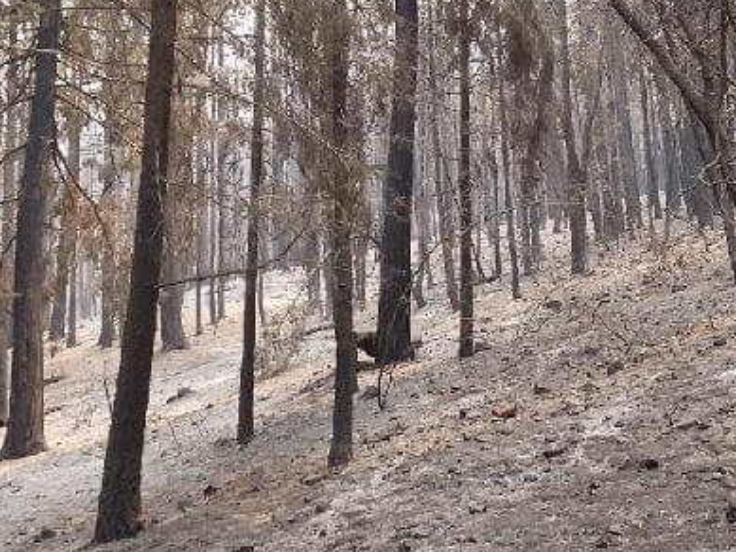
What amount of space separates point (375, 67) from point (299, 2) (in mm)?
1150

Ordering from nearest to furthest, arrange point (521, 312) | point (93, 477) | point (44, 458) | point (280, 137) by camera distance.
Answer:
point (280, 137), point (93, 477), point (44, 458), point (521, 312)

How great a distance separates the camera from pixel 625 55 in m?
25.4

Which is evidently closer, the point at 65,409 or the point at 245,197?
the point at 245,197

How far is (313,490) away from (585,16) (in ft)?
59.2

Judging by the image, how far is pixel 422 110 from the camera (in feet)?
64.8

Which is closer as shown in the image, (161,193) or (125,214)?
(161,193)

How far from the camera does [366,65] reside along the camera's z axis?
370 inches

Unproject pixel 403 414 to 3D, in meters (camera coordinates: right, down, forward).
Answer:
(0.42, 1.65, 11.08)

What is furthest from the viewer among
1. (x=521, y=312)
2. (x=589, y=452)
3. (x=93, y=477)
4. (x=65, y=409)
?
(x=65, y=409)

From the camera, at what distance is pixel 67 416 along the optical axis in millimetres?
19910

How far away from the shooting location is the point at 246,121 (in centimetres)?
1135

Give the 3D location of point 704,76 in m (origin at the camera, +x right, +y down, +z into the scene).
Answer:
(1.09, -0.65, 3.01)

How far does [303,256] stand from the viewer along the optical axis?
1070cm

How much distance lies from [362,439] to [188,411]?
691cm

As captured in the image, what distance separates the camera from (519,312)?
56.4ft

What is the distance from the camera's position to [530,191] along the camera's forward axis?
11.8m

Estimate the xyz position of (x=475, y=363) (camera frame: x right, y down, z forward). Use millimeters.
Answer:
(1505, 1225, 13055)

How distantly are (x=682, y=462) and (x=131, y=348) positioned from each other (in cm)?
490

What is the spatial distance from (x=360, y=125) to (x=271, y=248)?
2714 mm

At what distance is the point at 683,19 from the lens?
349 centimetres

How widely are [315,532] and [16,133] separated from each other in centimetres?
1254

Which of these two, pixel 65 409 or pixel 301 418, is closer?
pixel 301 418
